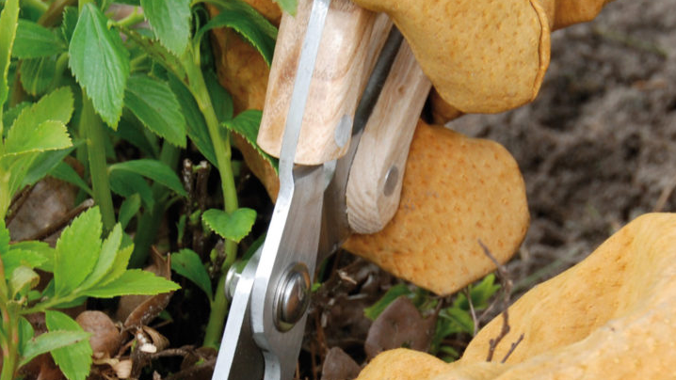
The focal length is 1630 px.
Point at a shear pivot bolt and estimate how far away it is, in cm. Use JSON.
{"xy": [292, 296], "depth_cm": 41.6}
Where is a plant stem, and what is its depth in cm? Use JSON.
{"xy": [89, 111], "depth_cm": 42.3}
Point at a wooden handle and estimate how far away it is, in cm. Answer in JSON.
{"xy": [406, 71], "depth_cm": 43.1}
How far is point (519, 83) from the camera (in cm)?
41.6
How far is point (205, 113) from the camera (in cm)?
42.4
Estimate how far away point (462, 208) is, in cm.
44.7
